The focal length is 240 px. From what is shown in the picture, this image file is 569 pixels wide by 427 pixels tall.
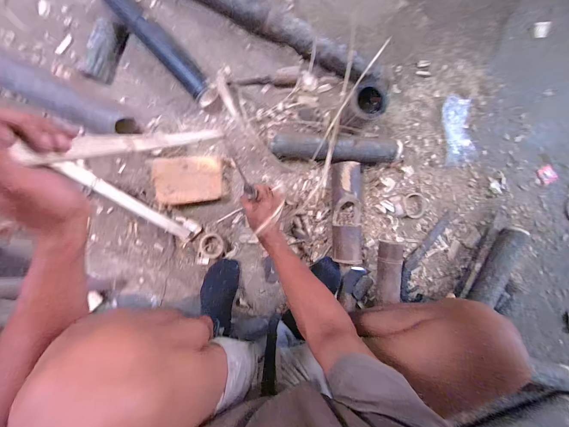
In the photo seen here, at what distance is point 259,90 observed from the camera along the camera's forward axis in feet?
2.257

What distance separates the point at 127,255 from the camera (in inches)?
25.60

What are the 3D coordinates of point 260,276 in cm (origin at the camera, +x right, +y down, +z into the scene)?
(-6.7, 17.5, 67.4)

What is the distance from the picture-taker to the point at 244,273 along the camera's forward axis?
674 millimetres

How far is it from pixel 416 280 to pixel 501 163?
453 mm

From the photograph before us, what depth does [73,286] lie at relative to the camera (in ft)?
0.856

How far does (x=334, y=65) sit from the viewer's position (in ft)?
2.159

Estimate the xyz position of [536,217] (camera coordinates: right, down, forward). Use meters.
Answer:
(0.792, 0.012, 0.761)

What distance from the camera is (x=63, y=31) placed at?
2.063 ft

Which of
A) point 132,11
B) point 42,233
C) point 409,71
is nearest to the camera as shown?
point 42,233

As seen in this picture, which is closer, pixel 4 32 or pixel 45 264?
pixel 45 264

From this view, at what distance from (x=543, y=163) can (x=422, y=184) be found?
0.393 metres

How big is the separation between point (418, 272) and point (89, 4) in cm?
117.2

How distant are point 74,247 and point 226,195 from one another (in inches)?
17.16

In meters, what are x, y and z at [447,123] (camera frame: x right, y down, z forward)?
(0.505, -0.279, 0.751)

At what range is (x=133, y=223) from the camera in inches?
25.82

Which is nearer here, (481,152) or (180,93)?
(180,93)

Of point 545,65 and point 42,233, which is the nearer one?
point 42,233

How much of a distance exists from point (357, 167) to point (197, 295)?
1.861ft

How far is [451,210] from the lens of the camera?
75.3 centimetres

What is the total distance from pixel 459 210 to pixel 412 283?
27.3cm

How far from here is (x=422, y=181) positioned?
745 mm

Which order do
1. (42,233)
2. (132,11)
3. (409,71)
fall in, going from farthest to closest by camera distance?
(409,71), (132,11), (42,233)
